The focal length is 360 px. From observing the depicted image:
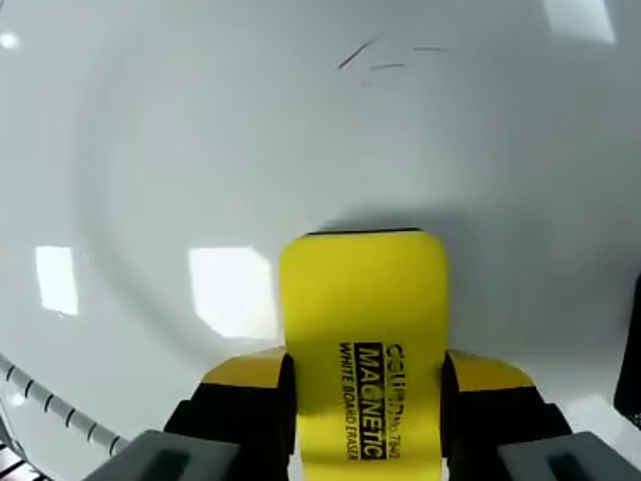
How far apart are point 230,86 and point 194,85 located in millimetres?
18

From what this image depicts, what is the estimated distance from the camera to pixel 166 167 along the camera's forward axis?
0.141m

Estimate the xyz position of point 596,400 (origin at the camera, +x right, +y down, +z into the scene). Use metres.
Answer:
(0.120, 0.079, 0.113)

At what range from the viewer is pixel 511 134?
11.4 cm

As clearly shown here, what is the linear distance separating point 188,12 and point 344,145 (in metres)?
0.104

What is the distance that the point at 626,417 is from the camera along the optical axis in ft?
0.331

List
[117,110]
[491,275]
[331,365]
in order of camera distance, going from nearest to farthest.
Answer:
[331,365], [491,275], [117,110]

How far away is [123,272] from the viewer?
0.149 m

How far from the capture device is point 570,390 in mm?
116

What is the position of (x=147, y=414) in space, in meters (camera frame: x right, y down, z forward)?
(-0.092, 0.092, 0.154)

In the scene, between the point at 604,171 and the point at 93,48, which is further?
the point at 93,48

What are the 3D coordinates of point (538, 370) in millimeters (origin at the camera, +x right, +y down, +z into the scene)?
(86, 56, 118)

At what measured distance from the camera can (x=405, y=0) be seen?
0.118 metres

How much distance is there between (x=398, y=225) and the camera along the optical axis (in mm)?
125

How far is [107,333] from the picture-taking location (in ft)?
0.508

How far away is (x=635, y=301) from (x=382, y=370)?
0.117 metres

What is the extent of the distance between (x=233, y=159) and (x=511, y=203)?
108 mm

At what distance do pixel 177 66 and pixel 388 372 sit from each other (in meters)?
0.148

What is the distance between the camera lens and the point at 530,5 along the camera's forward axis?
107 millimetres

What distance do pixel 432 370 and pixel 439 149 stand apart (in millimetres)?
76

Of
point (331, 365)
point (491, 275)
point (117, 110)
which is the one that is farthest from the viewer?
point (117, 110)

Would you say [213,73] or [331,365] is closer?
[331,365]

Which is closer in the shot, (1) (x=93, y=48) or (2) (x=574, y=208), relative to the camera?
(2) (x=574, y=208)
